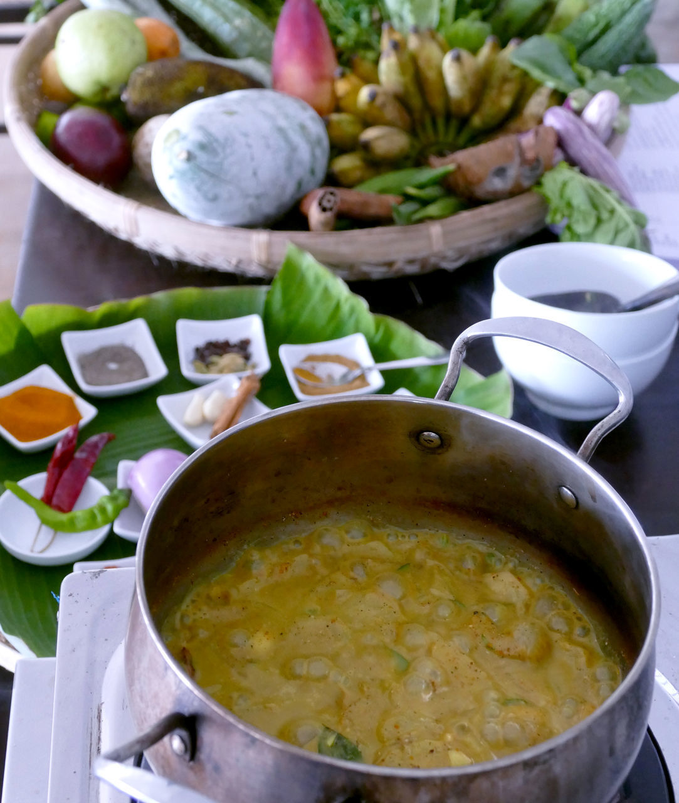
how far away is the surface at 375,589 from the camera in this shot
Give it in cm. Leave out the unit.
69.0
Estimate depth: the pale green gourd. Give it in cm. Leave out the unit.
103.4
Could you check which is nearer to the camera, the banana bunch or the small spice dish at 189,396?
small spice dish
